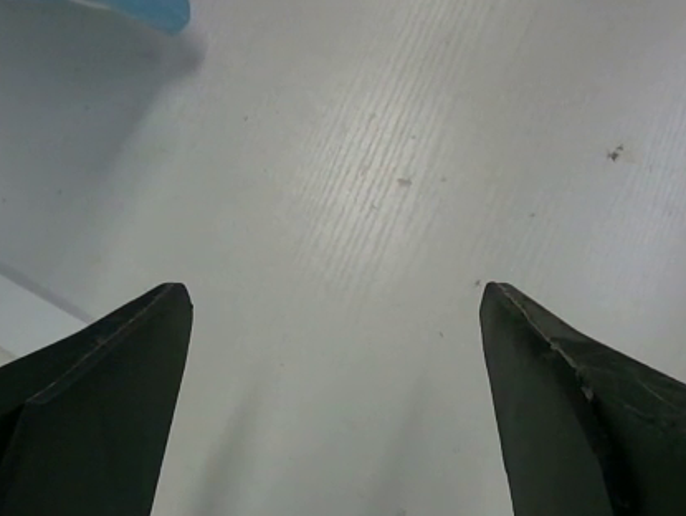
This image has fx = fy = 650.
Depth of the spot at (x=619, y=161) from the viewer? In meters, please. I'd say 0.321 meters.
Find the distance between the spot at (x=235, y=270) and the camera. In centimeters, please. The depth is 31.9 centimeters.
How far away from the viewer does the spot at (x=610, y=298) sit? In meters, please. It's 0.315 meters away.
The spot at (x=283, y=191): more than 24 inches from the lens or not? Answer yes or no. no
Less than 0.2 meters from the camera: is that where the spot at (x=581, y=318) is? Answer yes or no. no
